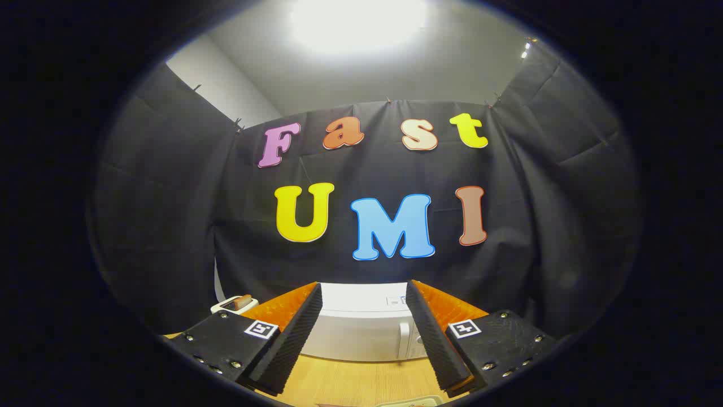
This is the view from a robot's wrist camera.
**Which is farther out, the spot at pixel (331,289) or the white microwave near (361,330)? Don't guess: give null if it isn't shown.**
The spot at pixel (331,289)

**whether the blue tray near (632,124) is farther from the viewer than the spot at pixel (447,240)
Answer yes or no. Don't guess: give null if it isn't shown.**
null

